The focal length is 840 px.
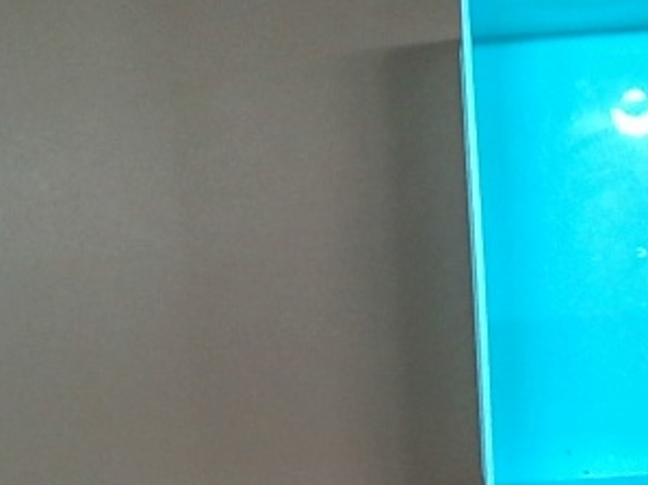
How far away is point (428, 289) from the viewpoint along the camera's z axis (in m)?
0.556

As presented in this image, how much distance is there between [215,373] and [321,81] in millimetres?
206

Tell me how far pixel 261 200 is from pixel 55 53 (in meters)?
0.166

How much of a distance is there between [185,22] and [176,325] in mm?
199

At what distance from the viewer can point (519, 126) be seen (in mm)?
557

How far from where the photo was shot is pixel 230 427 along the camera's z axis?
561 millimetres

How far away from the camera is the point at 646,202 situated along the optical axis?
0.550 metres

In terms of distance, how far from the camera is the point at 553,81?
55.7cm

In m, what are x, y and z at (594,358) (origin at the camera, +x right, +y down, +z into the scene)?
(0.181, 0.077, 0.548)

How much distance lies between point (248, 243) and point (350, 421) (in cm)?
13.7

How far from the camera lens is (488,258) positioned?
55.5cm

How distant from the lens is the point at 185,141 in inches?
22.44

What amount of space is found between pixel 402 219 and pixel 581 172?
0.401 feet

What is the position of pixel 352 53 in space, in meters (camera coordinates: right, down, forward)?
(0.019, -0.122, 0.565)

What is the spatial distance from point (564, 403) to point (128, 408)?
11.58 inches

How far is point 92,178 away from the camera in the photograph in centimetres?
57.3

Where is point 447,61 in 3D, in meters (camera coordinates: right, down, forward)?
(0.081, -0.116, 0.561)

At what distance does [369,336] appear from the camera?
1.828ft
